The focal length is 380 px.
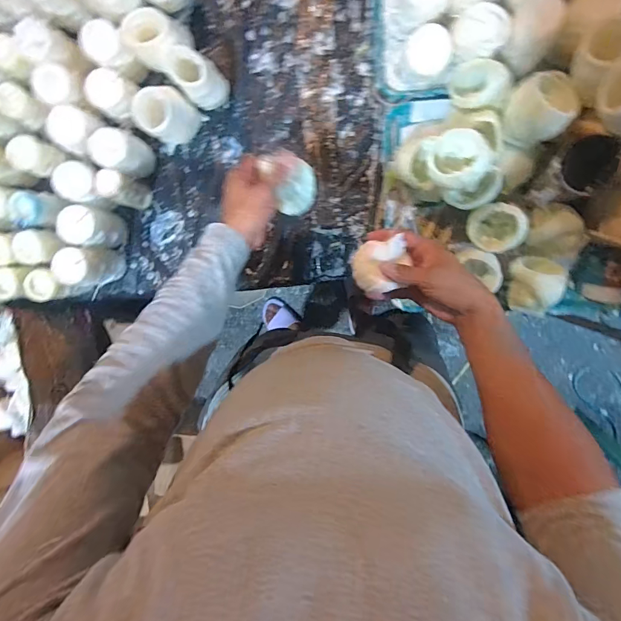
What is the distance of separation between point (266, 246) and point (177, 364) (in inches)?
12.67

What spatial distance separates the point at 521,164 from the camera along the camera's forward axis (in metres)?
0.537

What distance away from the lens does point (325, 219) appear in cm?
65.1

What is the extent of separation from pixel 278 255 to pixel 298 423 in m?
0.415

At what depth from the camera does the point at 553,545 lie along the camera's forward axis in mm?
353

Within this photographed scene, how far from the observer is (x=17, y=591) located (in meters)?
0.210

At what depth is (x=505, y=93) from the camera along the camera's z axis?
1.646 feet

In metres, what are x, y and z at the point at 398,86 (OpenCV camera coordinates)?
(0.145, -0.371, 0.590)

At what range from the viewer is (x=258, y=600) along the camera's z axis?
0.189 metres

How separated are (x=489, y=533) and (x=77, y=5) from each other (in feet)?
2.635

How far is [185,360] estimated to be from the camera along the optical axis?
40.6 centimetres

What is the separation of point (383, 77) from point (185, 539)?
25.87 inches

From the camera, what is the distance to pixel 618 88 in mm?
437

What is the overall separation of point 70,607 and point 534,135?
0.634 metres

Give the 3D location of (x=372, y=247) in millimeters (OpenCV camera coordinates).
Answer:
(76, -80, 461)

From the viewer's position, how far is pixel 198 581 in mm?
195

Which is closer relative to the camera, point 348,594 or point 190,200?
point 348,594

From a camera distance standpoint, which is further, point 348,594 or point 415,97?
point 415,97

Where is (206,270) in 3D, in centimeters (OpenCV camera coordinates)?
(-11.8, -4.8, 42.5)

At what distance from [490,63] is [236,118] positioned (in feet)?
1.326

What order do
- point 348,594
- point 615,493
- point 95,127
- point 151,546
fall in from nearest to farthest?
point 348,594 → point 151,546 → point 615,493 → point 95,127

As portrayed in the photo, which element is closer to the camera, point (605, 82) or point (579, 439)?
point (579, 439)

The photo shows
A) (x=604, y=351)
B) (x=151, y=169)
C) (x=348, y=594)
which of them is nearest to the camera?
(x=348, y=594)
